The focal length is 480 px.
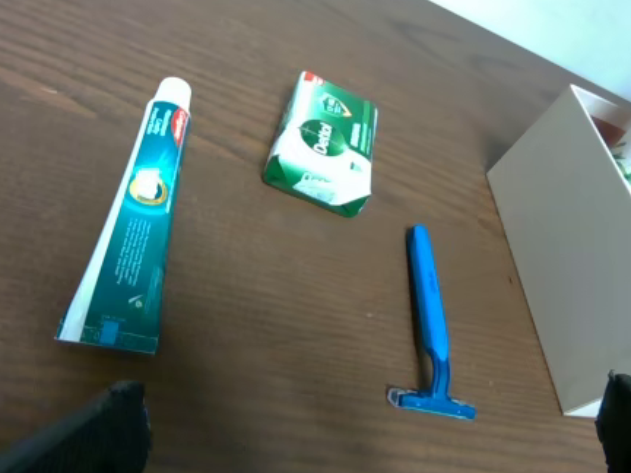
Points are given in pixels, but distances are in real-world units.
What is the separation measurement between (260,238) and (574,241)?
0.181 meters

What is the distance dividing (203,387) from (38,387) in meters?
0.055

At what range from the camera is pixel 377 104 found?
0.363m

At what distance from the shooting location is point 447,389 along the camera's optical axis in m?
0.217

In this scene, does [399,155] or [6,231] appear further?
[399,155]

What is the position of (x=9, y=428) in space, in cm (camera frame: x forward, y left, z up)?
(16.3, 9.8, -6.2)

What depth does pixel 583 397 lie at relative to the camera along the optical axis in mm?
240

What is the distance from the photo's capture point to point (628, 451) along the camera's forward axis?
0.261 ft

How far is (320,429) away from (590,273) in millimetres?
171

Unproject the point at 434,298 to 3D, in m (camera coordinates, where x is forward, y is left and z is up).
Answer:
(0.244, -0.063, -0.033)

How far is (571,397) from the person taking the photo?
0.247m

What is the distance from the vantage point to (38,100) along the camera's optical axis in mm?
245

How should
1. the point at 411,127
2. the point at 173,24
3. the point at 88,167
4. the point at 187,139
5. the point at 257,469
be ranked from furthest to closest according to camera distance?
1. the point at 411,127
2. the point at 173,24
3. the point at 187,139
4. the point at 88,167
5. the point at 257,469

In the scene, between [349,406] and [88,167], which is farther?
[88,167]

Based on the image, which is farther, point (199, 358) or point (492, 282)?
point (492, 282)

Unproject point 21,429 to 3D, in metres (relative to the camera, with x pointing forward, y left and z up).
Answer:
(0.164, 0.095, -0.063)

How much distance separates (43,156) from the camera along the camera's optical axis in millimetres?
227

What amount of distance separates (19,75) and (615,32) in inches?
25.02

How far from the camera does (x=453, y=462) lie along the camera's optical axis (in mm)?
211

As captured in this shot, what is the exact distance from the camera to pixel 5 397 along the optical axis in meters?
0.167

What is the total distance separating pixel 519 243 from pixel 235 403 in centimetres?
21.7

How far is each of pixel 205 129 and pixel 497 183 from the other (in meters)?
0.215

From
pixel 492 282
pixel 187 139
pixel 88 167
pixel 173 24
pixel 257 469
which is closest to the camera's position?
pixel 257 469
